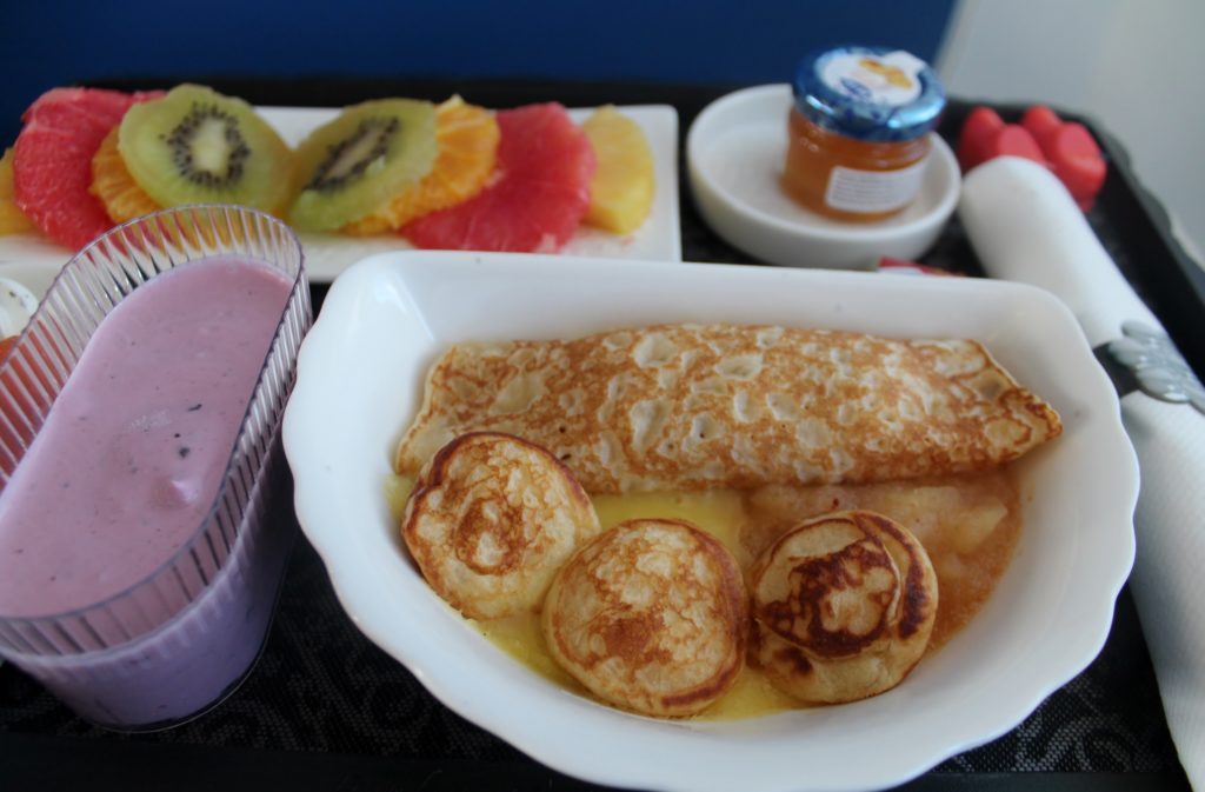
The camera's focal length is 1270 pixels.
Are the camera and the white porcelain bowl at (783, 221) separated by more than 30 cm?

yes

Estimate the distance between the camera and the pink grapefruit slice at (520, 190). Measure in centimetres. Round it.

35

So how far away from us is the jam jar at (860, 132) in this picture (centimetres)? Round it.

35

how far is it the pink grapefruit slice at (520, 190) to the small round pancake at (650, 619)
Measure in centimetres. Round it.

15

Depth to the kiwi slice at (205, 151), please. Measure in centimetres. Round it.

36

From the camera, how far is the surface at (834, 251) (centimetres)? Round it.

36

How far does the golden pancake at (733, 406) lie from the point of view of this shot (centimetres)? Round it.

28

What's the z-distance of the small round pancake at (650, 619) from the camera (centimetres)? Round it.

25

